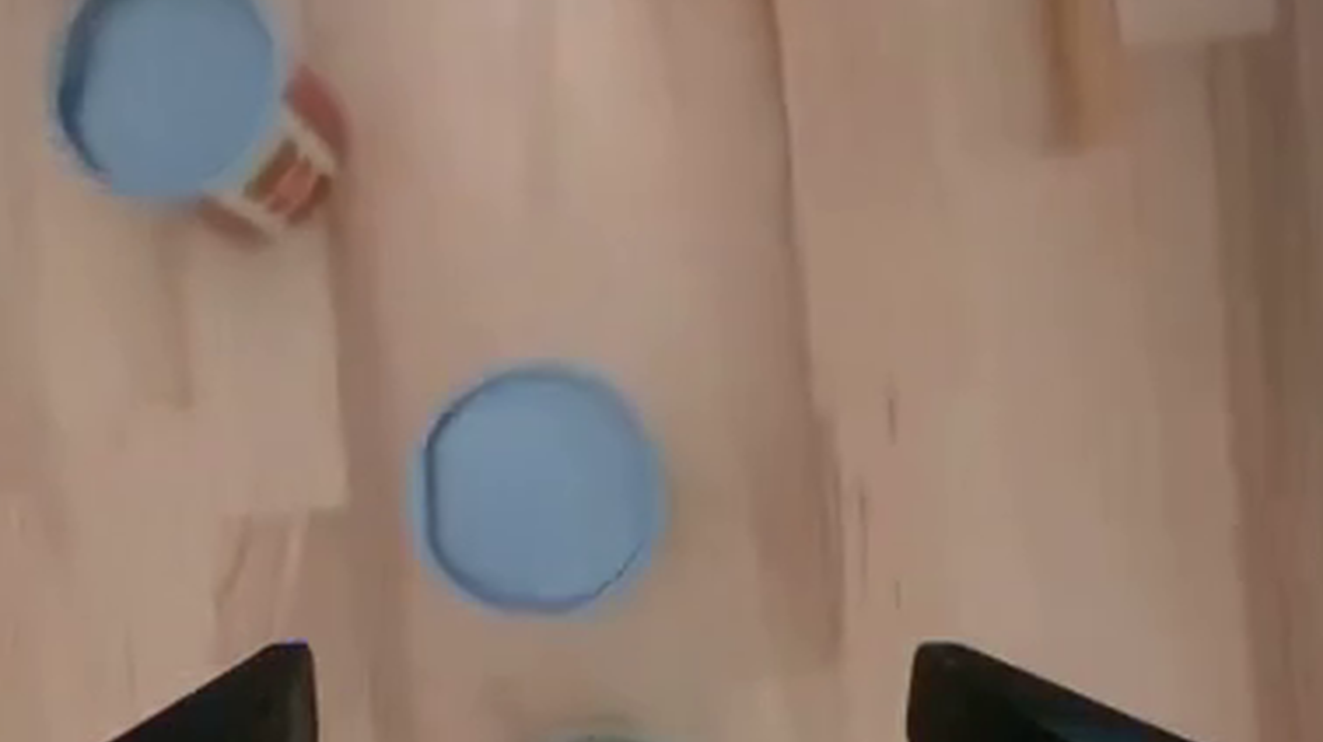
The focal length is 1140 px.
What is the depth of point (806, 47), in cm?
32.4
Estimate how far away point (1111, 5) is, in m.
0.315
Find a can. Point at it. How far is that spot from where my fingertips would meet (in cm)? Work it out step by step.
Where the fingertips would meet: pixel (628, 681), depth ≈ 10.9 cm
Can: pixel (201, 120), depth ≈ 29.2 cm
Ahead = object depth - fingertip depth = 29.2 - 10.9 = 18.3 cm
Right of the fingertips ≈ -9.3 cm
Down from the fingertips ≈ -11.4 cm
Distance = sqrt(ahead^2 + right^2 + down^2) = sqrt(18.3^2 + (-9.3)^2 + (-11.4)^2) = 23.5 cm
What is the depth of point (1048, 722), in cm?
8.6
